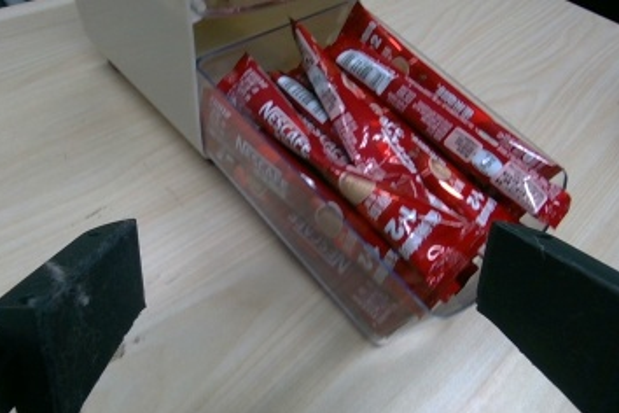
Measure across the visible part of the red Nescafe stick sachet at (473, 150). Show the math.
Actual size ≈ 15.3 cm
Opposite edges: (331, 46), (564, 216)
Size in the image = √((564 - 331)² + (216 - 46)²) = 288 px
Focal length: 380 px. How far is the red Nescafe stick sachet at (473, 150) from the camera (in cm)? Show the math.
Depth = focal length · actual size / size in the image = 380 · 15.3 / 288 = 20.2 cm
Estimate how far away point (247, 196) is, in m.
0.215
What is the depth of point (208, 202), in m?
0.236
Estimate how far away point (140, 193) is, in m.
0.235
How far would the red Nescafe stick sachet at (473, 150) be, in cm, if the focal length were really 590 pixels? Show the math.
Depth = focal length · actual size / size in the image = 590 · 15.3 / 288 = 31.3 cm
